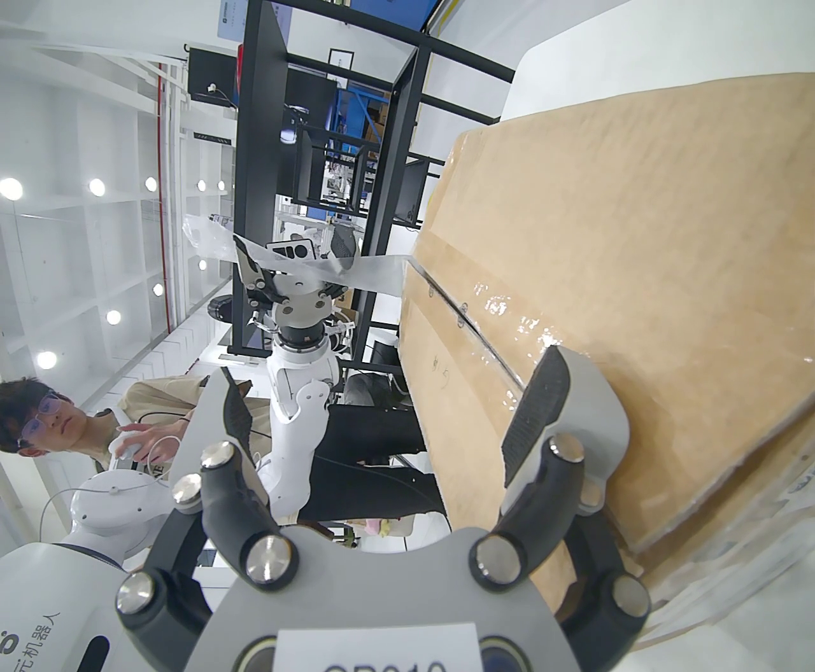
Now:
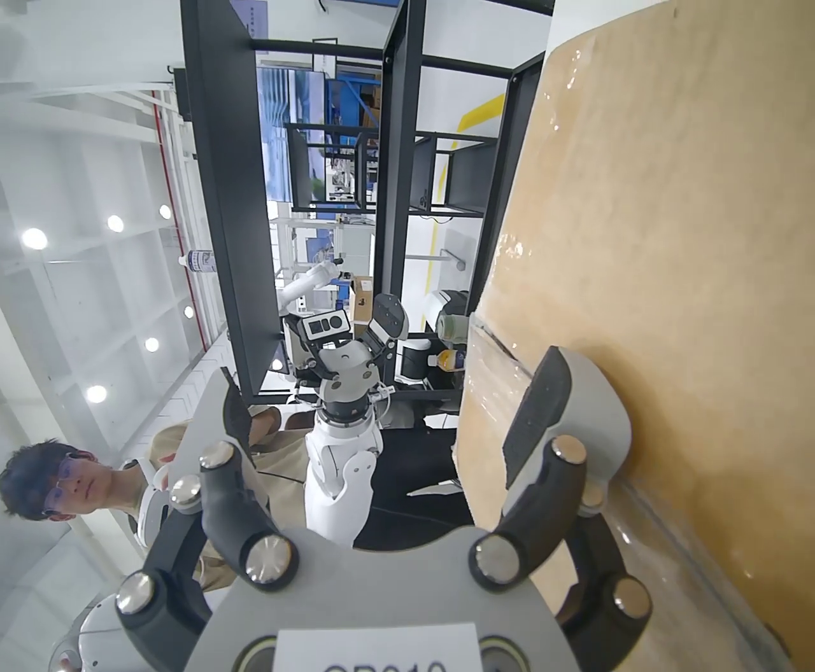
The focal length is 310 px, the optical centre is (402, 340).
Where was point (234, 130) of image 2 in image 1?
[264, 125]
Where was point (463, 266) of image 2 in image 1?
hidden
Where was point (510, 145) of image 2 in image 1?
hidden
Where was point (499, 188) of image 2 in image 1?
hidden
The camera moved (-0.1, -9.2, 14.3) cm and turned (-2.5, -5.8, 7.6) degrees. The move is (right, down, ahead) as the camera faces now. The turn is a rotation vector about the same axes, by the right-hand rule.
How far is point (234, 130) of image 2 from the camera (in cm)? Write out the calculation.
Same point in image 1: (264, 125)
Lens distortion: too large to triangulate
Estimated depth ≈ 56.2 cm
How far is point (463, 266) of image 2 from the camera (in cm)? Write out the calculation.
Same point in image 1: hidden, so can't triangulate
Estimated depth ≈ 178.2 cm
